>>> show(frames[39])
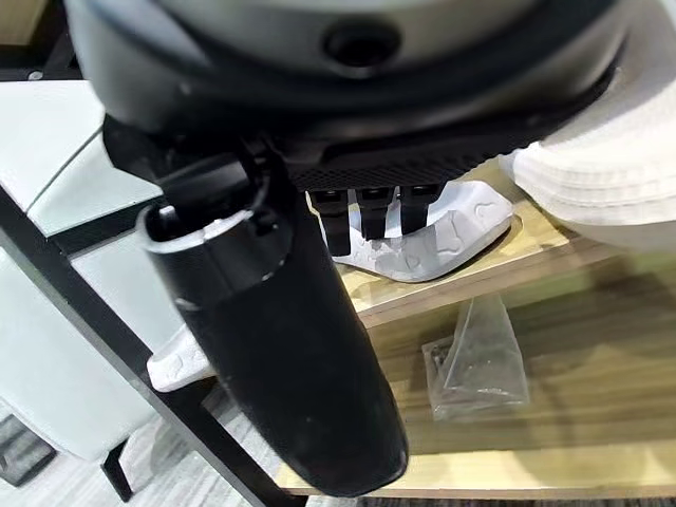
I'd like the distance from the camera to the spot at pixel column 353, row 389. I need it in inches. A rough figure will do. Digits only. 3
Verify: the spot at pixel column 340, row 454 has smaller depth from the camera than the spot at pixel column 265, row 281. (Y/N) N
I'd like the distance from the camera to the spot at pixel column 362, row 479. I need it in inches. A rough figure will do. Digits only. 4
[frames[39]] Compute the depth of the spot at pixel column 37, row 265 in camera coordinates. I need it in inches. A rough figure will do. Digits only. 12
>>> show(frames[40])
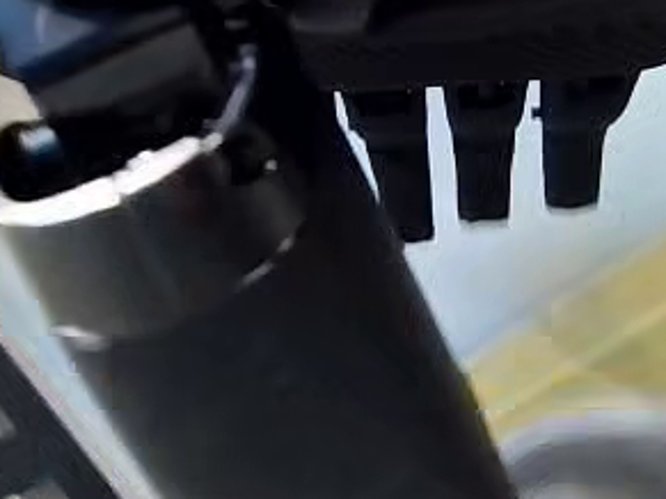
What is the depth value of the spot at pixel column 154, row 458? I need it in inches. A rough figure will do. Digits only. 3
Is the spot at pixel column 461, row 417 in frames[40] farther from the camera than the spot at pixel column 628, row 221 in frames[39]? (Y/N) N
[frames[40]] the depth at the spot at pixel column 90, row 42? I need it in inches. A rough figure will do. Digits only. 2
